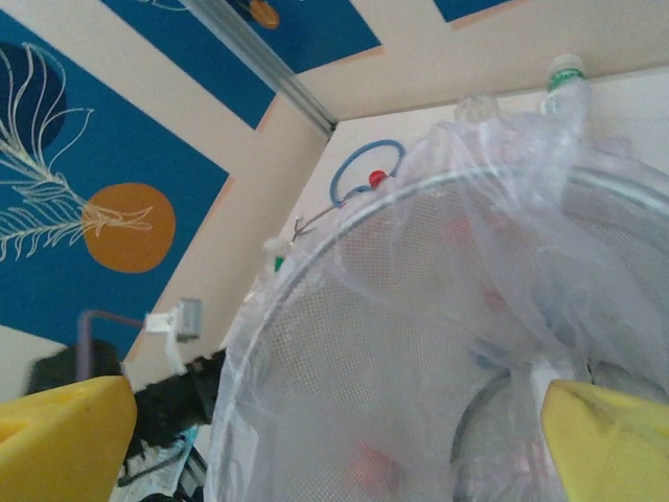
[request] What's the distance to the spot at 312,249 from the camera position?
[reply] 10.9 in
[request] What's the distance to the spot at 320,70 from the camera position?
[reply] 31.9 in
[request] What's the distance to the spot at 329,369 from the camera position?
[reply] 11.3 in
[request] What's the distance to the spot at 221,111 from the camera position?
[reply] 31.8 in
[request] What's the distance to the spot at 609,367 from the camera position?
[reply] 13.9 in
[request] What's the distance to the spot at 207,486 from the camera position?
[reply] 8.9 in
